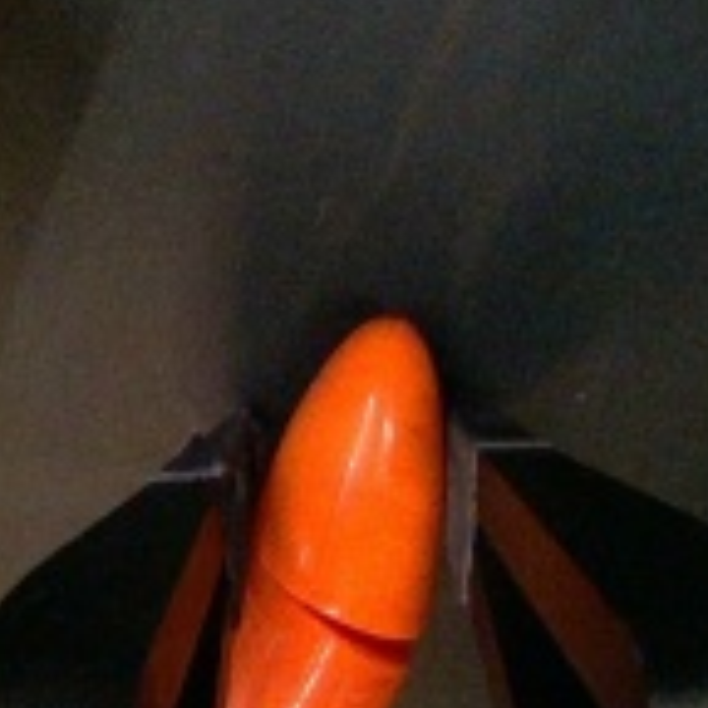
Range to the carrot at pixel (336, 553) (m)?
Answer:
I'd estimate 0.121 m.
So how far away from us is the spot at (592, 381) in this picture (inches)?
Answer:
I'd say 5.4 in.
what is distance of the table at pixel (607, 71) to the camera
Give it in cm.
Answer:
About 11.8 cm from the camera.
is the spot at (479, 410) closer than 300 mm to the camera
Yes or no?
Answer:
Yes
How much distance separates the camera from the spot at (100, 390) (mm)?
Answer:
Approximately 136 mm.
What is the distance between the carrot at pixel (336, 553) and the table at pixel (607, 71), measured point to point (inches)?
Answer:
Best guess: 2.7 in.
